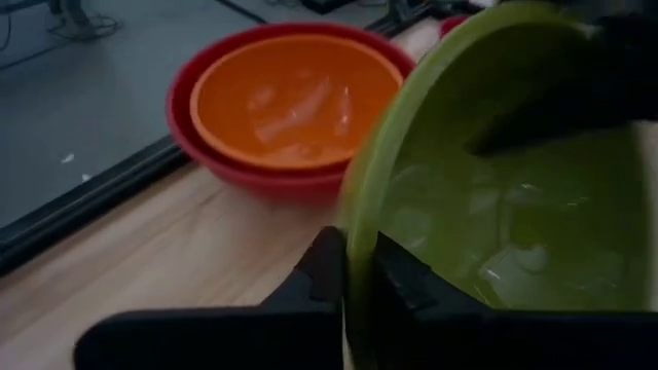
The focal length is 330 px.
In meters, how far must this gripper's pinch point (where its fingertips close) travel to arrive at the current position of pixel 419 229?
0.048

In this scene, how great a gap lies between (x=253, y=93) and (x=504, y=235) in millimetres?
321

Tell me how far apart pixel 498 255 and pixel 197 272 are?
0.275 m

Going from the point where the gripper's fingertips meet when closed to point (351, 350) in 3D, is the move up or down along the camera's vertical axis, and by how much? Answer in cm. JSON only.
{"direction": "down", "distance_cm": 2.3}

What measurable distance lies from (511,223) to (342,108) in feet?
0.892

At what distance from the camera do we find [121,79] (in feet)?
6.660

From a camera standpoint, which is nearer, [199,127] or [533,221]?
[533,221]

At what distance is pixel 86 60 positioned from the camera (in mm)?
2134

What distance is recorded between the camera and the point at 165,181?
40.0 cm

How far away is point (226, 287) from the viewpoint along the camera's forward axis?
0.321 metres

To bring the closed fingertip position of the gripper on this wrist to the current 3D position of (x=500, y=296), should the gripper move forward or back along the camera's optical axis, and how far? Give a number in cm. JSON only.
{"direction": "forward", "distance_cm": 5.3}

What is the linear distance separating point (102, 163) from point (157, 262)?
154.1 centimetres

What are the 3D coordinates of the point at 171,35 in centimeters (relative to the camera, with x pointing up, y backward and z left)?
(108.9, -234.5, 113.9)

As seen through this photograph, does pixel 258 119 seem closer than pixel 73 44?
Yes

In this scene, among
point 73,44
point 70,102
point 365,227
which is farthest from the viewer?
point 73,44

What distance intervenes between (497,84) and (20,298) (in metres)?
0.424

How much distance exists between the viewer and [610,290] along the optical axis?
0.165 m

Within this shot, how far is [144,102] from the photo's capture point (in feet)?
6.182

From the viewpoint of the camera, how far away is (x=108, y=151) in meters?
1.624

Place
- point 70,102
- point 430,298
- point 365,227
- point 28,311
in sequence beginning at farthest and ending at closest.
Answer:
point 70,102, point 28,311, point 365,227, point 430,298

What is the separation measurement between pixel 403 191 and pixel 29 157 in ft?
6.869

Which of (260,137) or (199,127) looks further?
(260,137)

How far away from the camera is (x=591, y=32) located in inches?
5.47

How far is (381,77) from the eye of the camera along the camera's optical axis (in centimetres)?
37.4

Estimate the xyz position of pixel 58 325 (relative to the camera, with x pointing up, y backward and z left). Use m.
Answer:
(-0.122, -0.293, 0.244)

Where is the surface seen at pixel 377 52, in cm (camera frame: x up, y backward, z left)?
(15.7, -38.3, -5.3)

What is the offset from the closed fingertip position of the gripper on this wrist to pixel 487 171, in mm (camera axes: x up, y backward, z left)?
(28, -58, -69)
